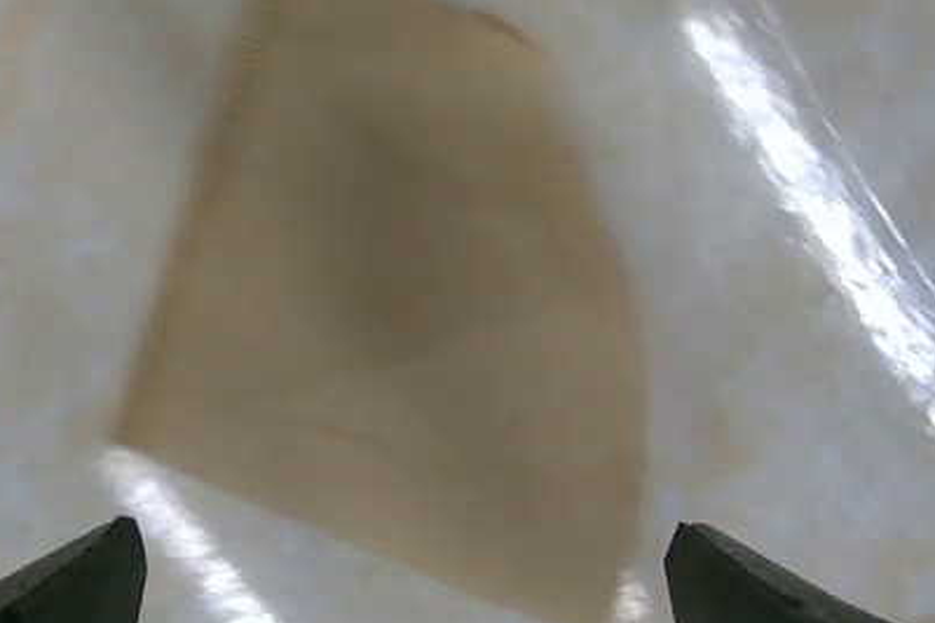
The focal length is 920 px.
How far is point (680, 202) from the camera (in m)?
0.17
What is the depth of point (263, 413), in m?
0.20
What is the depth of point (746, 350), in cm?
18.0
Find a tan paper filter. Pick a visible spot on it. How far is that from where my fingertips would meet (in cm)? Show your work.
Where the fingertips would meet: at (405, 540), depth: about 14.9 cm
Tan paper filter: at (390, 350), depth: about 19.0 cm
Forward = object depth - fingertip depth = 19.0 - 14.9 = 4.1 cm
Right of the fingertips: about -0.4 cm
Down from the fingertips: about -3.4 cm
Distance = sqrt(forward^2 + right^2 + down^2) = sqrt(4.1^2 + (-0.4)^2 + (-3.4)^2) = 5.3 cm
